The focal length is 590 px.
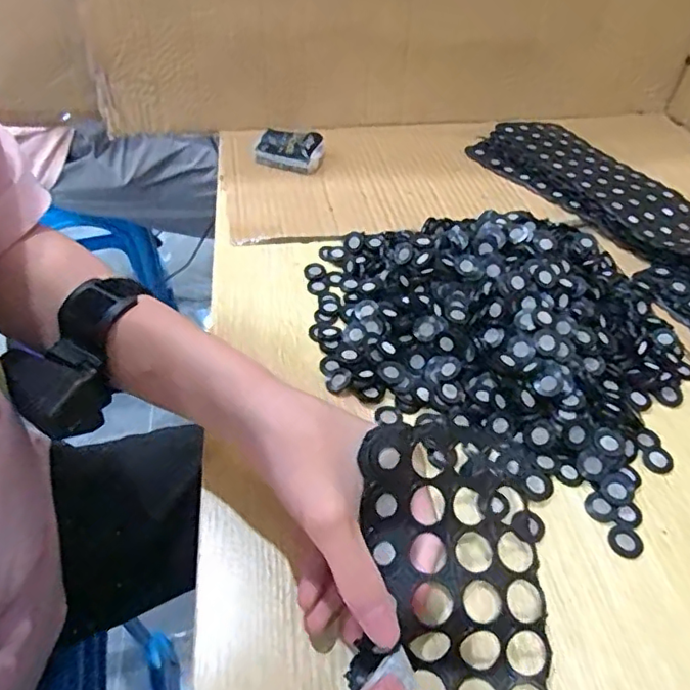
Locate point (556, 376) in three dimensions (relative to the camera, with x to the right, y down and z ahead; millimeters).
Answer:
(139, 21, 386)

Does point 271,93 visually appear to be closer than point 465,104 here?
Yes

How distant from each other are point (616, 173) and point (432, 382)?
1.228 ft

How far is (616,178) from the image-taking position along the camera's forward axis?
605mm

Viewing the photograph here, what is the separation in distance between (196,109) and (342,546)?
1.750 ft

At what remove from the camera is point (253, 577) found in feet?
1.035

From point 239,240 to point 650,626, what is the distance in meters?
0.408

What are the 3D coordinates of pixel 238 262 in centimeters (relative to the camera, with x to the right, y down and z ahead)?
(-9.2, -7.2, 50.4)

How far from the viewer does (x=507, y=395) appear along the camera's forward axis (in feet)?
1.274

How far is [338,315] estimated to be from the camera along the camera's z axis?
454 millimetres

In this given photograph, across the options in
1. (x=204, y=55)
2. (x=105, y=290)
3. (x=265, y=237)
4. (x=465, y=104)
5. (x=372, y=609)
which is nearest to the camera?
(x=372, y=609)

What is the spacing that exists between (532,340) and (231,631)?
0.257m

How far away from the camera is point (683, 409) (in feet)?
1.364

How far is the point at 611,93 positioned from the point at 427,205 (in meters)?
0.364

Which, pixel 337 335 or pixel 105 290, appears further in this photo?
pixel 337 335

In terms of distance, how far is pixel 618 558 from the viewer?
334mm

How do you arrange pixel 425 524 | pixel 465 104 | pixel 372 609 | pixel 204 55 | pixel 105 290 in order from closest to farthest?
pixel 372 609 < pixel 425 524 < pixel 105 290 < pixel 204 55 < pixel 465 104

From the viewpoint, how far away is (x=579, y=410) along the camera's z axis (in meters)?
0.378

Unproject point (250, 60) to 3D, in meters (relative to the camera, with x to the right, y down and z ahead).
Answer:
(-0.102, -0.307, 0.620)

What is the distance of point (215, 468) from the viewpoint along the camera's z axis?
14.16 inches

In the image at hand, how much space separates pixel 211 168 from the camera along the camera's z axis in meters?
1.035

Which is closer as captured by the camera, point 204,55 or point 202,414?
point 202,414

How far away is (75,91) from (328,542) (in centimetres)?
58.6
